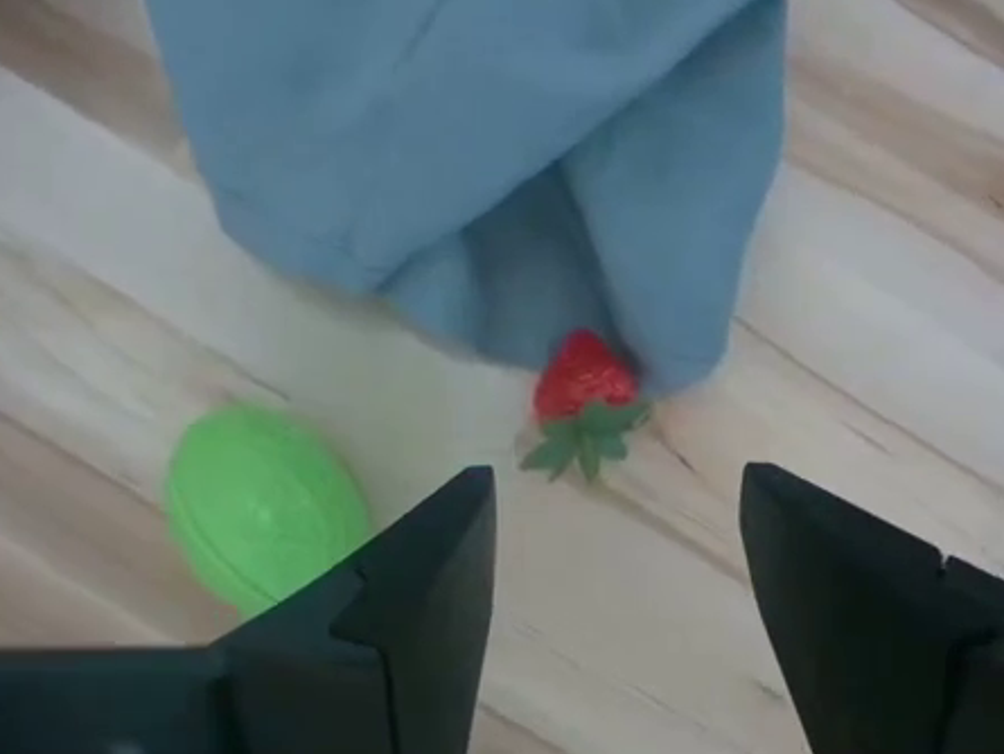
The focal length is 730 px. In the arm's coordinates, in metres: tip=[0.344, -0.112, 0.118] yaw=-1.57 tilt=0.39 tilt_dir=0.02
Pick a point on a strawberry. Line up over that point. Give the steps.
Strawberry: at (589, 407)
Going straight down, the gripper lands at: (587, 440)
Gap right in the image ≈ 0.000 m
Gap up in the image ≈ 0.011 m
Image right, in the arm's axes = (cos(yaw), sin(yaw)) = (cos(-1.57), sin(-1.57)) = (0.001, -1.000)
Image up, in the arm's axes = (-sin(yaw), cos(yaw)) = (1.000, 0.001)
Move = gap right · image right + gap up · image up = 0.000 · (0.001, -1.000) + 0.011 · (1.000, 0.001) = (0.011, 0.000) m
Goal = tip + move = (0.344, -0.112) + (0.011, 0.000) = (0.355, -0.112) m
Distance to move = √(0.011² + 0.000²) = 0.011 m
Lined up already (within 0.02 m)? 0.011 < 0.02, so yes
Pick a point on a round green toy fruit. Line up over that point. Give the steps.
Round green toy fruit: at (269, 522)
Going straight down, the gripper lands at: (587, 440)
Gap right in the image ≈ -0.087 m
Gap up in the image ≈ -0.020 m
Image right, in the arm's axes = (cos(yaw), sin(yaw)) = (cos(-1.57), sin(-1.57)) = (0.001, -1.000)
Image up, in the arm's axes = (-sin(yaw), cos(yaw)) = (1.000, 0.001)
Move = gap right · image right + gap up · image up = -0.087 · (0.001, -1.000) + (-0.020) · (1.000, 0.001) = (-0.020, 0.087) m
Goal = tip + move = (0.344, -0.112) + (-0.020, 0.087) = (0.324, -0.025) m
Distance to move = √((-0.020)² + 0.087²) = 0.089 m
Lined up already (within 0.02 m)? 0.089 ≥ 0.02, so no
